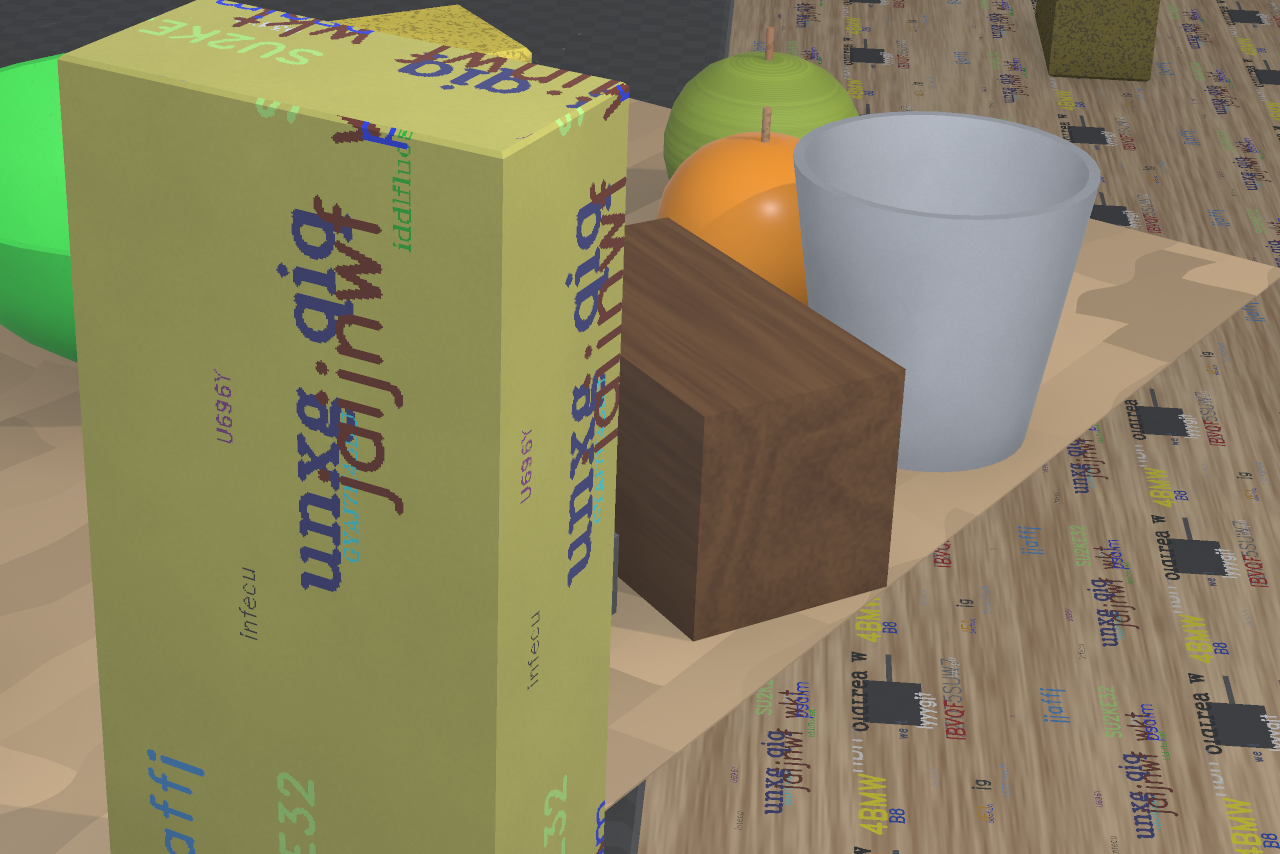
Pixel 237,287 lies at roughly 426 millimetres from the camera.
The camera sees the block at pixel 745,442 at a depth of 594 millimetres.
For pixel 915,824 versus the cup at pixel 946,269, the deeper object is pixel 915,824.
